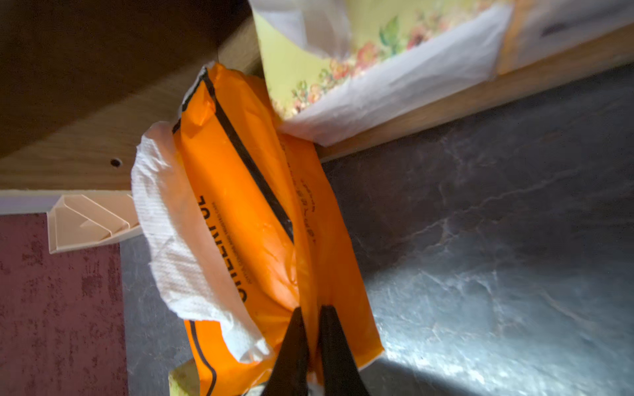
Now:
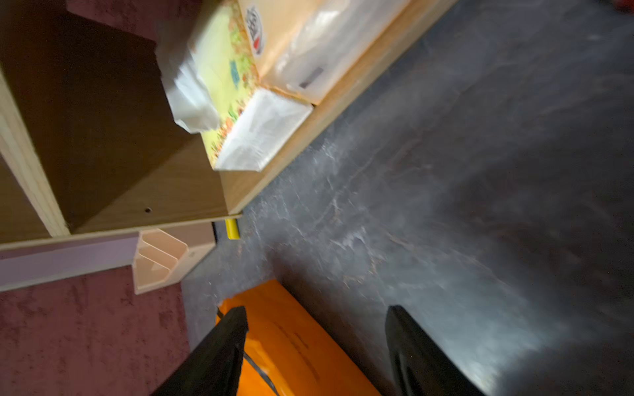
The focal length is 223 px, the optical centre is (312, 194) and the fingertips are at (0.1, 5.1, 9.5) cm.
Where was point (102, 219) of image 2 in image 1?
[25, 165]
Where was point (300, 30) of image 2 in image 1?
out of view
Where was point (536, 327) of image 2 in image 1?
out of view
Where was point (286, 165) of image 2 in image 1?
[364, 149]
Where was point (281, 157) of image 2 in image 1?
[370, 136]
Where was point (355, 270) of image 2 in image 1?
[461, 322]
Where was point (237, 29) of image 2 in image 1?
out of view
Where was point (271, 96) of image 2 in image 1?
[499, 29]
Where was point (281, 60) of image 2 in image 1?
out of view
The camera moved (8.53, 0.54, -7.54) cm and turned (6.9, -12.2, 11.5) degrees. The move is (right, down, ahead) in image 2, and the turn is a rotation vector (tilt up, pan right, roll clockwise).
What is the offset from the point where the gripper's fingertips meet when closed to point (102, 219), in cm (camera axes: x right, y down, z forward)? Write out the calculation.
Match in image 1: (25, 165)
Lens distortion: small
Corrected for the turn = (25, 165) rotated by (-6.9, 12.2, -11.5) degrees = (126, 237)
Disparity in x = 126 - 102 = 24 px
Pixels from centre = 126 - 312 = -186 px
Depth = (focal length × move right - pixels from centre × move ahead) / disparity = (223 × 8.53 - (-186) × (-7.54)) / 24 = (1902.19 - 1402.44) / 24 = 499.75 / 24 = 20.8 cm
Right of the camera ≈ -19.7 cm
Down from the camera ≈ 2.2 cm
Offset = (right, down, depth) - fingertips = (-19.7, 2.2, 20.8) - (0.1, 5.1, 9.5) = (-19.8, -2.9, 11.3) cm
Between the fingers? no
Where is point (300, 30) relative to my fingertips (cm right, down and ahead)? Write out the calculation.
Match in image 1: out of view, so can't triangulate
Estimated depth ≈ 10.2 cm
Right of the camera ≈ -0.5 cm
Down from the camera ≈ -7.0 cm
Offset = (right, down, depth) - fingertips = (-0.5, -7.0, 10.2) - (0.1, 5.1, 9.5) = (-0.6, -12.1, 0.7) cm
Between the fingers? no
